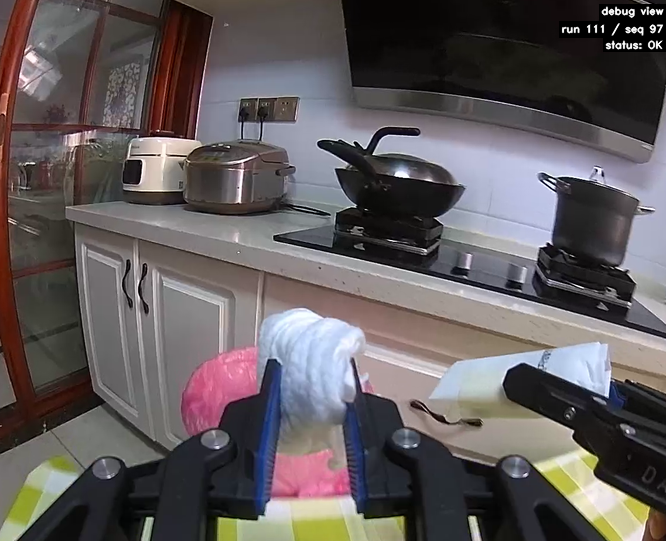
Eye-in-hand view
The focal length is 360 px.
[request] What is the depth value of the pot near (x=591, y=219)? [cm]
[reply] Around 57.4 cm.
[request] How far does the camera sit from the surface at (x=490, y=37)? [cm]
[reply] Around 70.6 cm.
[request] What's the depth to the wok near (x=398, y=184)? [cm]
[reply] Around 68.0 cm.
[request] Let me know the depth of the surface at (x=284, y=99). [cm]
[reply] Around 118.2 cm.
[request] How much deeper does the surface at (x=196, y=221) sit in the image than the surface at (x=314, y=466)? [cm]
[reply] Around 46.7 cm.
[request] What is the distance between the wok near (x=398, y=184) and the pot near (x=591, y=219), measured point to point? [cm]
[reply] Around 40.3 cm.
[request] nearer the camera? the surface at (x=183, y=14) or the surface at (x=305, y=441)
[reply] The surface at (x=305, y=441).
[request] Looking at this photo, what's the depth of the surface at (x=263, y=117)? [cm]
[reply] Around 122.6 cm.
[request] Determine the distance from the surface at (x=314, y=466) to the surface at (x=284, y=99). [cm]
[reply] Around 118.0 cm.
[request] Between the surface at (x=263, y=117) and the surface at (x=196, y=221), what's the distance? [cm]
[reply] Around 61.1 cm.
